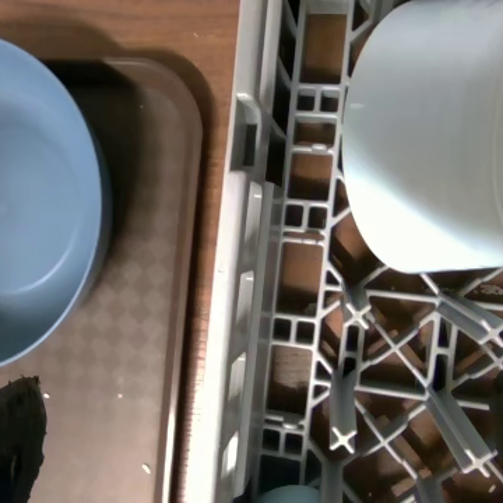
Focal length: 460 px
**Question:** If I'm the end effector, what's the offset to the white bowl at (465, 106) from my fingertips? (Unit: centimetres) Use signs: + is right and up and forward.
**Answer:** +7, +5, +8

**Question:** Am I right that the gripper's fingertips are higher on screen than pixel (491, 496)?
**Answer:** yes

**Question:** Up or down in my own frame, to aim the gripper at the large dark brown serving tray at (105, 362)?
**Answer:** down

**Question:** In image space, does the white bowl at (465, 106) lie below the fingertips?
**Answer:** no

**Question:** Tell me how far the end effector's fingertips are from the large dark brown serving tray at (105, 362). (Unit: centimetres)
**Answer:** 23

